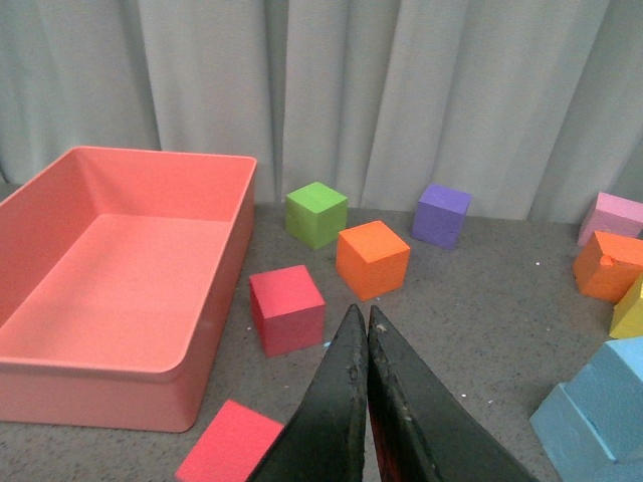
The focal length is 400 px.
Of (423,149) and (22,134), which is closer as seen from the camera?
(423,149)

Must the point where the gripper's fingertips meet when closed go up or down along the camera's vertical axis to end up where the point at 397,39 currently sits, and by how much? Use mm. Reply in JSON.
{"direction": "up", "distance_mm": 265}

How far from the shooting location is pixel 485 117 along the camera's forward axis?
53.9 cm

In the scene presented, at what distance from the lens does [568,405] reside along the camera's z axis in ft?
1.015

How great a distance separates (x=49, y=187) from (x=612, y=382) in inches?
22.76

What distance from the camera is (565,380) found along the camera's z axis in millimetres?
396

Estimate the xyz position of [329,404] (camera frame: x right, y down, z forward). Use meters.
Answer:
(0.001, 0.026, 0.066)

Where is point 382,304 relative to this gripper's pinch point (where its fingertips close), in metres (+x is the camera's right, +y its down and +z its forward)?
(0.061, 0.049, 0.365)

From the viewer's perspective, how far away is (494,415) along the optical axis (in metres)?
0.361

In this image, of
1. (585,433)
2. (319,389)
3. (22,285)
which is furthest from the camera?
(22,285)

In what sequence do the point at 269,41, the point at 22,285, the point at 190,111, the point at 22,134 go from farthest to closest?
the point at 22,134 > the point at 190,111 > the point at 269,41 > the point at 22,285

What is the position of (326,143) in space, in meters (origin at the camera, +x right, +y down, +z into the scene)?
(0.007, -0.147, 0.566)

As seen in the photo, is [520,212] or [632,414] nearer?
[632,414]

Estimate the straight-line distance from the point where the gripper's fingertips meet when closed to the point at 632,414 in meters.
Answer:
0.267

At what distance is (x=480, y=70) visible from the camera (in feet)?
1.664

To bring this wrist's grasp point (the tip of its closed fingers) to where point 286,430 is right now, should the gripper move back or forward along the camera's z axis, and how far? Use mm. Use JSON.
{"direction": "back", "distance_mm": 40}

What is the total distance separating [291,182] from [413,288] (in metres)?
0.243

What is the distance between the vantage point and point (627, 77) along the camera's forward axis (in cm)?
50.2

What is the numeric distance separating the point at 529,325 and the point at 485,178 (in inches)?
9.33

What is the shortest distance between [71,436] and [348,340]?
34.5cm

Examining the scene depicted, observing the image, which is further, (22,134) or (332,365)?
(22,134)

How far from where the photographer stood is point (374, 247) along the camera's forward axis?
453mm

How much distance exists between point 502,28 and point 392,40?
13.2cm

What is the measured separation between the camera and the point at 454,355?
41.2 cm

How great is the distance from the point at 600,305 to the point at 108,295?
0.584m

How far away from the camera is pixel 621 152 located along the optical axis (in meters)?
0.549

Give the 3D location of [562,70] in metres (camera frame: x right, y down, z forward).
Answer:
(0.300, -0.219, 0.493)
